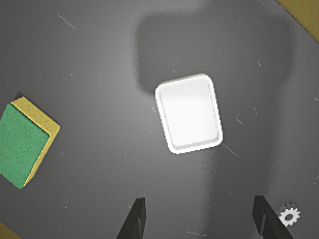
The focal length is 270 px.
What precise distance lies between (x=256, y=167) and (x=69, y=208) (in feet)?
0.946

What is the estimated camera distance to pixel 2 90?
34.7 cm

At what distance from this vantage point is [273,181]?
35.8cm

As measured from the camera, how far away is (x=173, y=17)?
30.1cm

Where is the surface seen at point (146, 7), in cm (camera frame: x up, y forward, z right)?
(13.2, 30.0, -1.7)

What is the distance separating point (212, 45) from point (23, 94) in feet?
0.862

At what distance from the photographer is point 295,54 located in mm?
302

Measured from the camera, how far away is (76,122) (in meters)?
0.352

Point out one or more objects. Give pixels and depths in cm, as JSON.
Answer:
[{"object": "tray", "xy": [189, 113], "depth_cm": 33.3}, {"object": "sponge", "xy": [21, 142], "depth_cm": 32.4}, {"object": "gear", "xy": [289, 210], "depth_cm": 35.5}]

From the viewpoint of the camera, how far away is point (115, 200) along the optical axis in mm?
385

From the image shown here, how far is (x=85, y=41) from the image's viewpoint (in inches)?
12.50

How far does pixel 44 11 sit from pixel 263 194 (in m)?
0.394

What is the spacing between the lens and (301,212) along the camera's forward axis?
0.374m

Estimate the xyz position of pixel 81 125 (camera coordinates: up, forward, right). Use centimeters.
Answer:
(-0.9, 35.2, -10.5)
